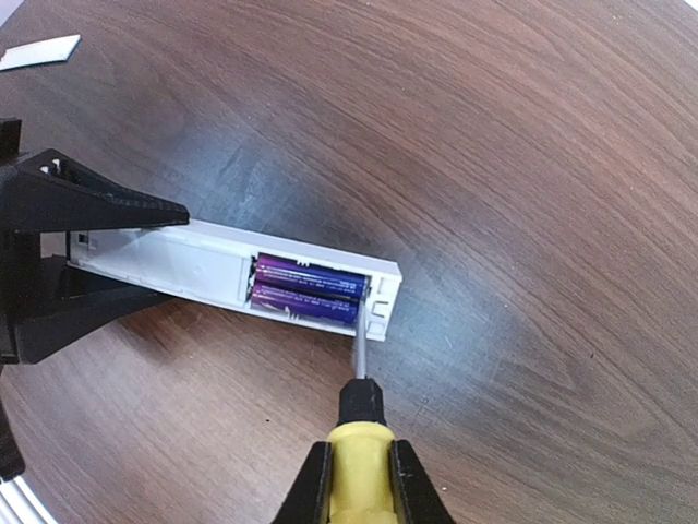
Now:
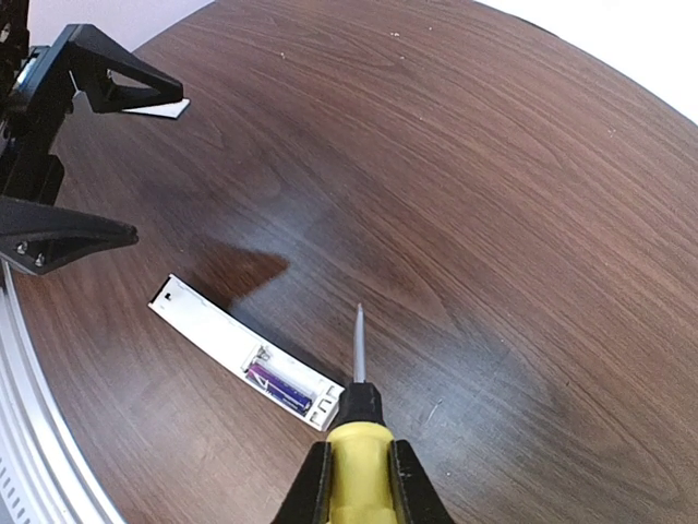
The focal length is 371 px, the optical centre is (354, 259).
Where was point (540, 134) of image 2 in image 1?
[530, 17]
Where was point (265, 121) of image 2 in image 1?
[165, 39]
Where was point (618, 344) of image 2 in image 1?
[651, 296]
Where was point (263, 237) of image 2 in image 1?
[166, 193]
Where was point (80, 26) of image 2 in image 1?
moved
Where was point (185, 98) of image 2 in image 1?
[76, 34]
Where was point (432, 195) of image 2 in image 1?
[391, 103]
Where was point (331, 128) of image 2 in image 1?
[246, 31]
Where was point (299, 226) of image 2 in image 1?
[210, 170]
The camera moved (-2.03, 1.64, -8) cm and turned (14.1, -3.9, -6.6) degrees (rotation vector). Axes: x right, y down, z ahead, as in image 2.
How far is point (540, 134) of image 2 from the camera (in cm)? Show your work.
In image 1: (530, 17)
Lens distortion: too large to triangulate
Depth by eye ~ 31.0 cm
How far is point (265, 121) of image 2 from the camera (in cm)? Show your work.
In image 1: (165, 39)
Lens distortion: too large to triangulate
Depth by eye ~ 33.9 cm
